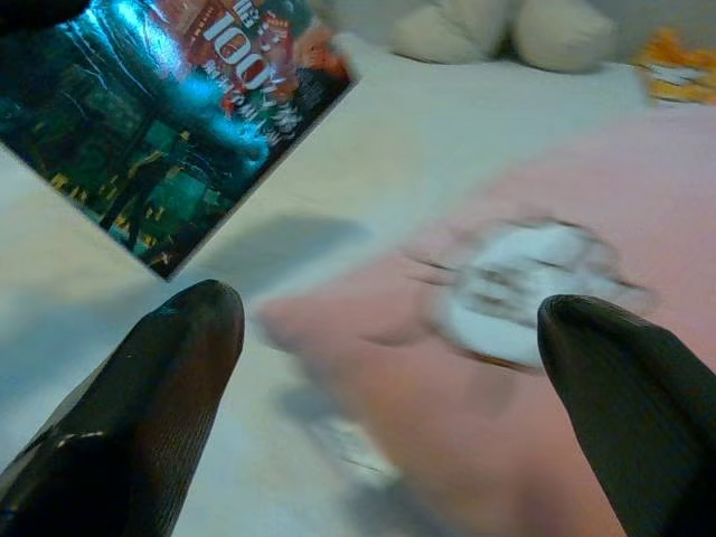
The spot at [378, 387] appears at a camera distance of 173 mm.
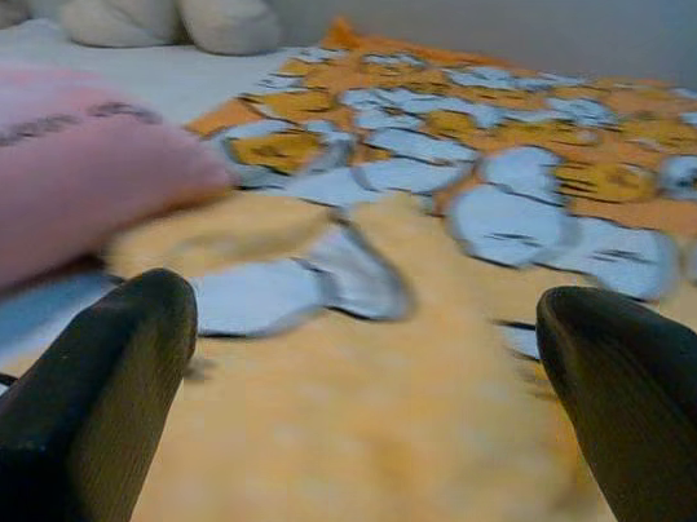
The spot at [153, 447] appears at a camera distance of 83 mm.
